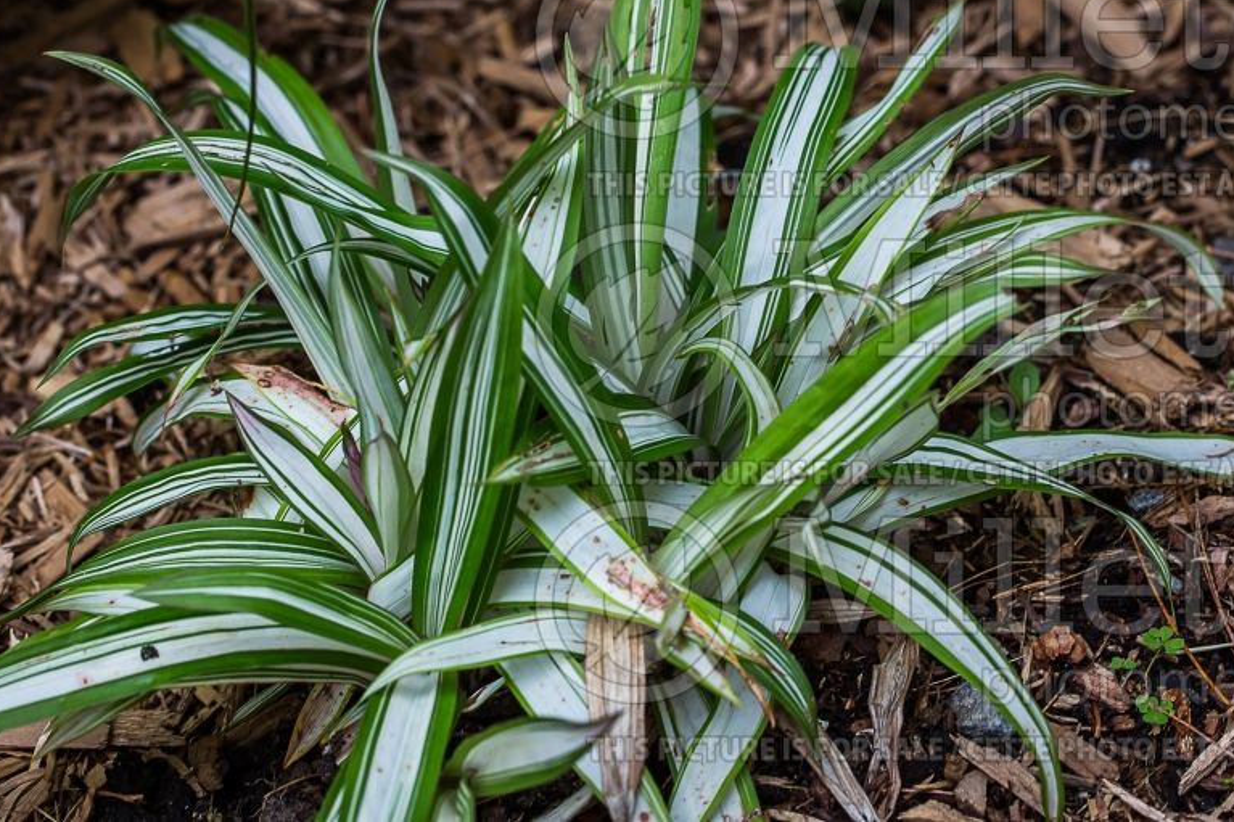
- point-to-point distance point (559, 217)–the white and green striped leaf at (312, 488): 103 mm
- the white and green striped leaf at (312, 488) observed depth: 540 mm
- sensor-to-point (642, 115) distance: 573 mm
- foreground pick, point (613, 493) vs point (137, 282): Point (613, 493)
- distance from camera to point (559, 217): 545 mm
- Distance (point (642, 115), point (613, 493)): 118 mm
